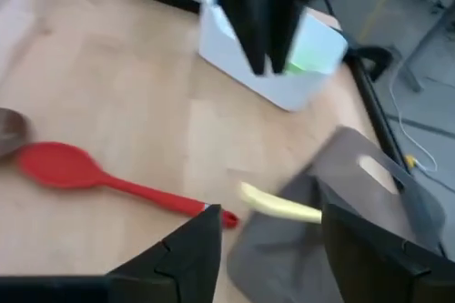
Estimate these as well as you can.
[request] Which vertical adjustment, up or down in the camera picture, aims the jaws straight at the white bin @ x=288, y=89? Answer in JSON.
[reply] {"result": "up"}
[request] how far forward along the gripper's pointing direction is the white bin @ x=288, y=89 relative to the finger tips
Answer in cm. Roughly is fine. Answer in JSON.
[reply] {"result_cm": 31}
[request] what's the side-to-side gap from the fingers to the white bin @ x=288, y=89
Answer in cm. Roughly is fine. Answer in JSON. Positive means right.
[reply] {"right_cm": 5}
